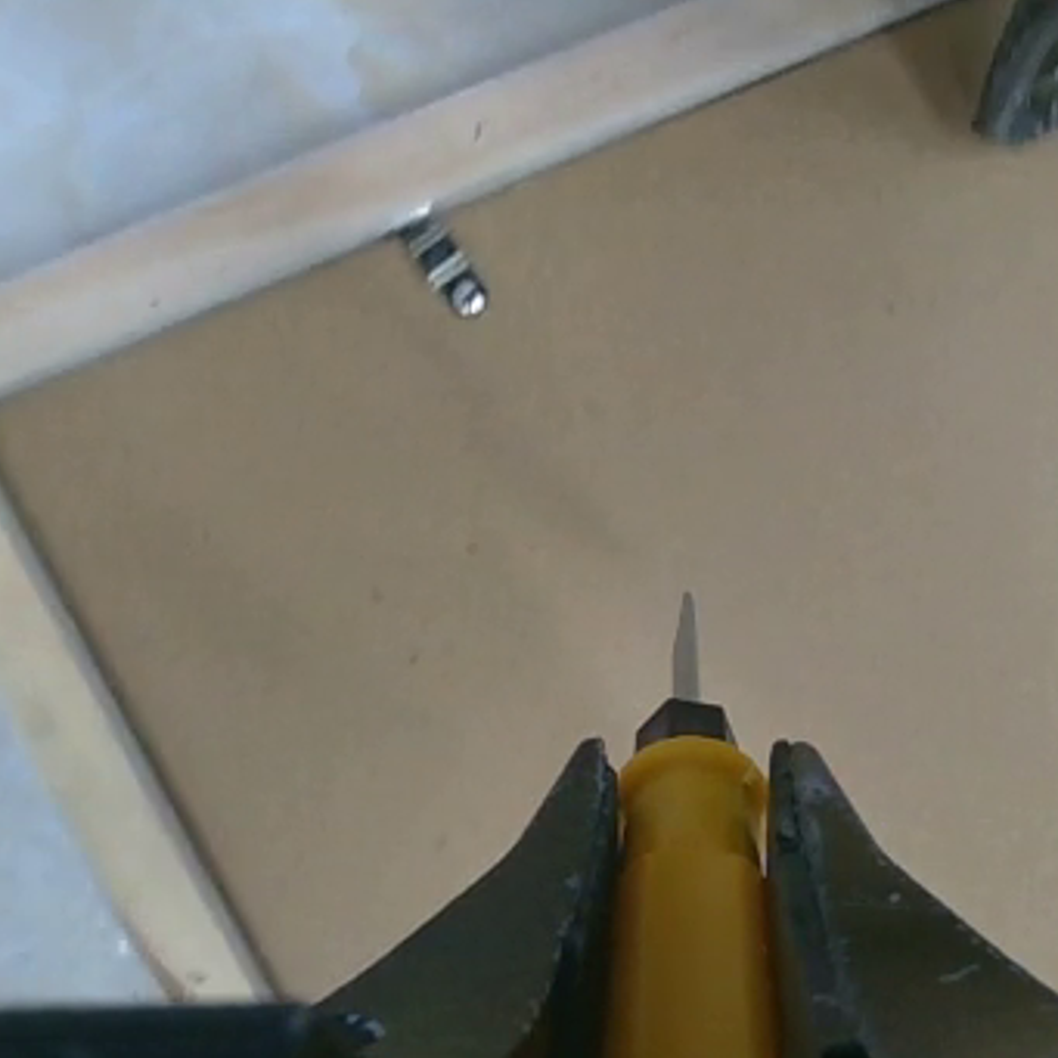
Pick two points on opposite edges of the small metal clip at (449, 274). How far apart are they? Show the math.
Physical span ≈ 1.9 cm
Edge pixels: (416, 221), (475, 316)
Span in the image = √((475 - 416)² + (316 - 221)²) = 112 px
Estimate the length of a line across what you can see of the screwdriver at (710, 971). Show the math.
Physical span ≈ 1.3 cm
Edge pixels: (609, 971), (771, 971)
Span in the image = 771 - 609 = 162 px
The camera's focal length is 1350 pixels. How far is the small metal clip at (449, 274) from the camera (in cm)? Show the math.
Distance from the camera = focal length · physical span / span in the image = 1350 · 1.9 / 112 = 22.9 cm
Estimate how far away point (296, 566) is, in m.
0.24
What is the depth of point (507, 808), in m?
0.26
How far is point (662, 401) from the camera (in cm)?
25.2
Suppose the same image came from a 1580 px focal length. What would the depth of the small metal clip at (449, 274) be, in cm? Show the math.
Distance from the camera = focal length · physical span / span in the image = 1580 · 1.9 / 112 = 26.8 cm
